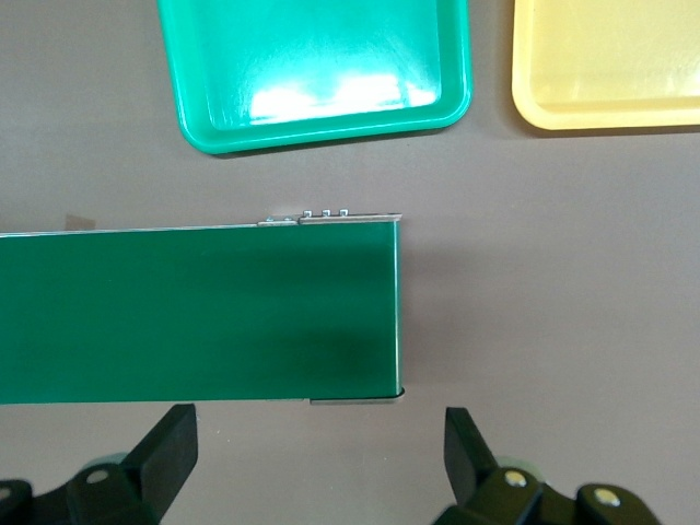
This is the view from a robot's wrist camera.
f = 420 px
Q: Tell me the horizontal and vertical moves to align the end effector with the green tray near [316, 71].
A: That's 0.8 inches to the left and 8.1 inches up.
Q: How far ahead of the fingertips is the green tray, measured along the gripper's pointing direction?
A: 9.3 inches along the approach axis.
